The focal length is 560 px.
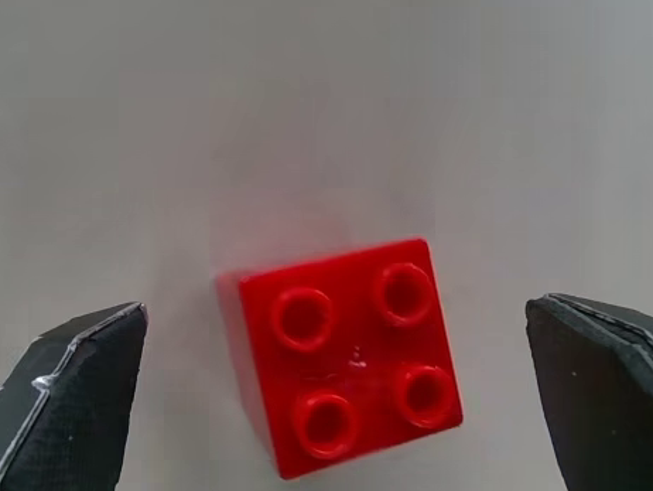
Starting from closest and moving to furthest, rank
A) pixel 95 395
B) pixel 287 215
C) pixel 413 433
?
pixel 95 395
pixel 413 433
pixel 287 215

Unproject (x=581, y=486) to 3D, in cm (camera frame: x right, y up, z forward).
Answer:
(3.7, -3.5, 8.2)

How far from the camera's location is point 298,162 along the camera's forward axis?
0.12 meters

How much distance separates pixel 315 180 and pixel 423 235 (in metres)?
0.03

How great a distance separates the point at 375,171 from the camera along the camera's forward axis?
0.415 feet

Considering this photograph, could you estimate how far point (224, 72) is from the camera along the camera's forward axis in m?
0.12

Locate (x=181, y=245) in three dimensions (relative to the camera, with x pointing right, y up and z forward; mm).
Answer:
(-30, 0, 113)

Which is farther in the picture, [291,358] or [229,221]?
[229,221]

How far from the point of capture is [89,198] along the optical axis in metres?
0.11

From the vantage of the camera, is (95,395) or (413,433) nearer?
(95,395)

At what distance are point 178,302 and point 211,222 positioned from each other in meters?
0.02

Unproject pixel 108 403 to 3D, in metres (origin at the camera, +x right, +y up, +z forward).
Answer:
(-0.032, -0.023, 0.079)

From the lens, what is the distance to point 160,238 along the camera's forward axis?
113 mm

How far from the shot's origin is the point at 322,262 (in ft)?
0.31

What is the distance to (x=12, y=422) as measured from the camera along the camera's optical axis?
0.06 meters

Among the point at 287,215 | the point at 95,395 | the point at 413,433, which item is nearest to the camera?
the point at 95,395

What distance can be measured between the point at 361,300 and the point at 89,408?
0.152 feet

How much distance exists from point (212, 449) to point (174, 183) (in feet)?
0.18

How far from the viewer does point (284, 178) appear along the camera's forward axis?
0.12 metres

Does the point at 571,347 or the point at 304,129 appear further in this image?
the point at 304,129

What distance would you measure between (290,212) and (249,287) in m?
0.03

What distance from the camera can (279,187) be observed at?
120mm

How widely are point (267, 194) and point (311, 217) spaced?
11mm
